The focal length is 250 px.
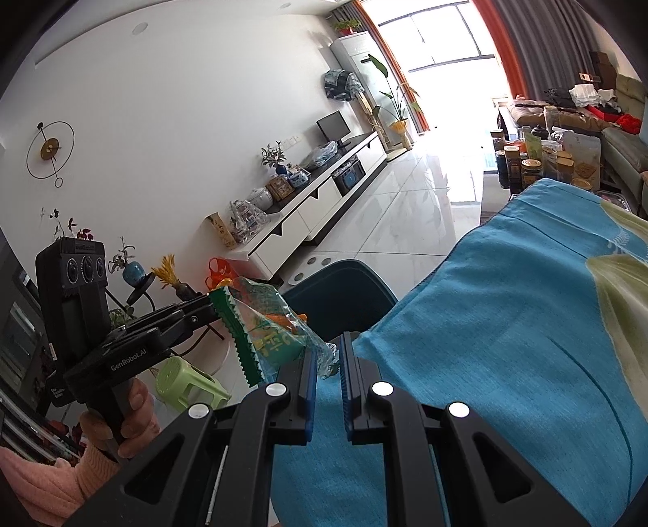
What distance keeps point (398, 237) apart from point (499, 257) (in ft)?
4.701

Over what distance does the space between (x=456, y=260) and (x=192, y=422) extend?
0.725ft

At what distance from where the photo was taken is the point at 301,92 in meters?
2.245

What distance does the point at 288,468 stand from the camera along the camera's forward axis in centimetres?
12.2

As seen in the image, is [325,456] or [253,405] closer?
[253,405]

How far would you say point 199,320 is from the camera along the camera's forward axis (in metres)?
0.155

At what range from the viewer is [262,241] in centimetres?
162.6

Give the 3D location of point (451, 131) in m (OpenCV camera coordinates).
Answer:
(1.751, -1.870, 2.794)

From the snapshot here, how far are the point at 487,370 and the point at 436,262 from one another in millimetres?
1210

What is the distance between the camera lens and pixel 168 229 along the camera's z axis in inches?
58.44

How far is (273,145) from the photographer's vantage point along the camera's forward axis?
6.634ft

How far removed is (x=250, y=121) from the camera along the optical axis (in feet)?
6.163

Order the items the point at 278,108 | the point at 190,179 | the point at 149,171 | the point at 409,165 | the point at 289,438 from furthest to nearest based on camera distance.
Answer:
1. the point at 409,165
2. the point at 278,108
3. the point at 190,179
4. the point at 149,171
5. the point at 289,438

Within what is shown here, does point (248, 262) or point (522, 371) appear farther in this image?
point (248, 262)

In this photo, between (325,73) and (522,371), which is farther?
(325,73)

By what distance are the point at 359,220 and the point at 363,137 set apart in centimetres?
124.5

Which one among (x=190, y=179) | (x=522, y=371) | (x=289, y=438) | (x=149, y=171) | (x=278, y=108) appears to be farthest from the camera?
(x=278, y=108)

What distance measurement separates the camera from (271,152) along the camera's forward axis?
200.1cm

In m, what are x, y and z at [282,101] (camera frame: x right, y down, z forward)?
(-0.410, -1.625, 2.095)

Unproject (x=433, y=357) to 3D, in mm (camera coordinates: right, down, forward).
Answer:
(75, 63, 150)

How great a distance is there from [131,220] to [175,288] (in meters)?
0.608

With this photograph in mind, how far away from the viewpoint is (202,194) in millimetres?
1650

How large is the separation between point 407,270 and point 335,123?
204.9 cm
